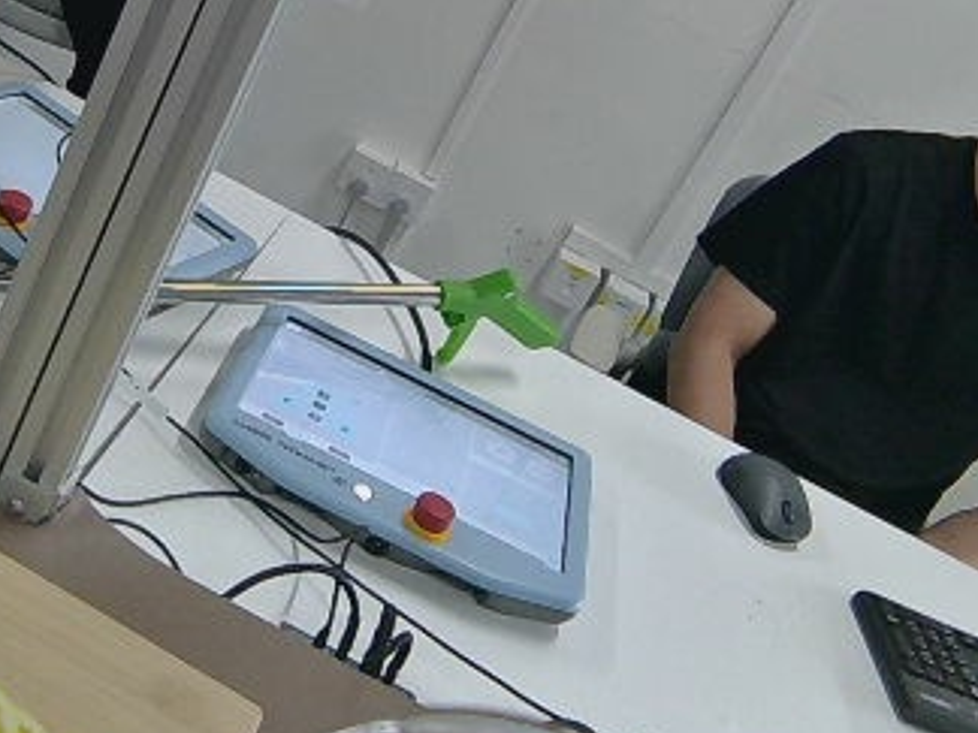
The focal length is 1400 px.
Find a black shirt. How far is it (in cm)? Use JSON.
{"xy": [928, 342], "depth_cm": 160.2}
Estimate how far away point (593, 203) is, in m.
2.60
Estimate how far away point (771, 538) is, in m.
1.23
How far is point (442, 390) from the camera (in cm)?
114.5
